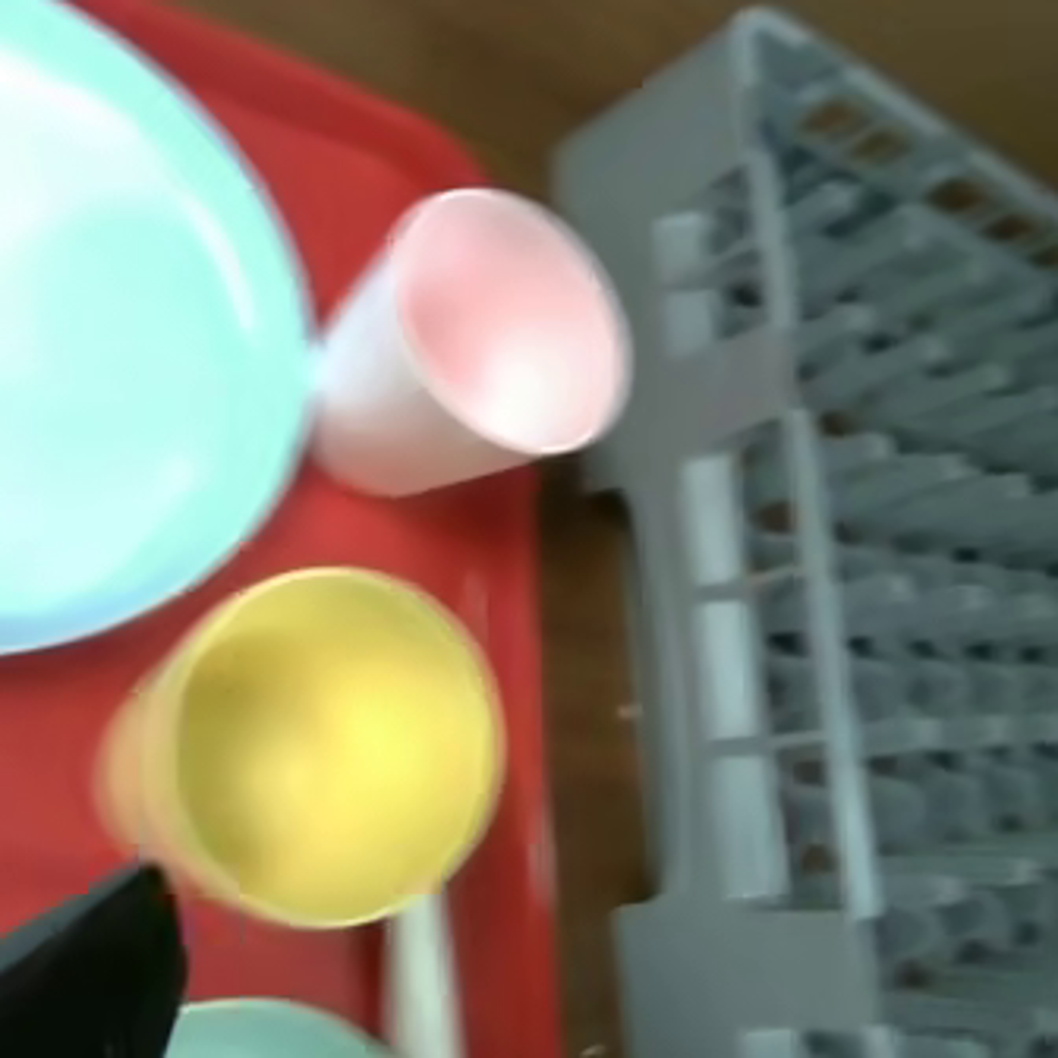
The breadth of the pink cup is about 86 mm.
